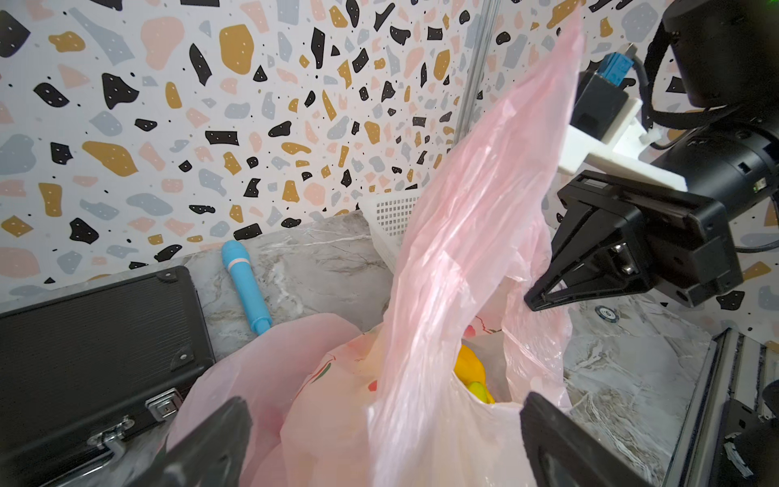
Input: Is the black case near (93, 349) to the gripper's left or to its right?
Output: left
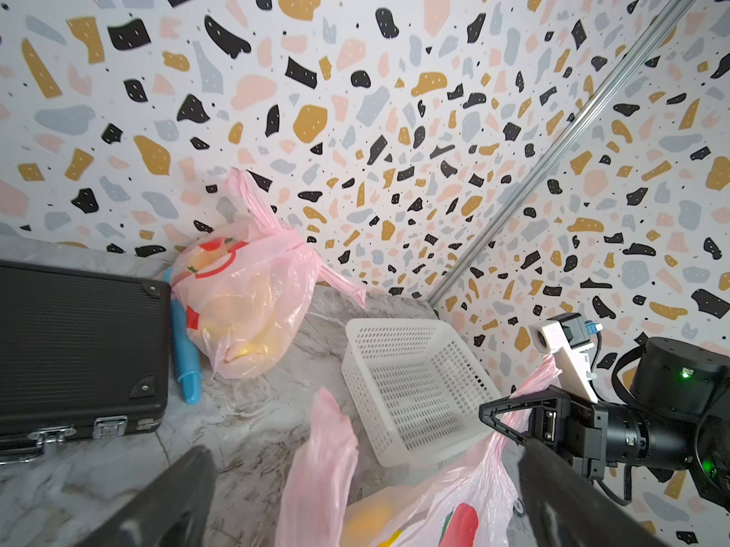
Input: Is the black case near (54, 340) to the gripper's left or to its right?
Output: left
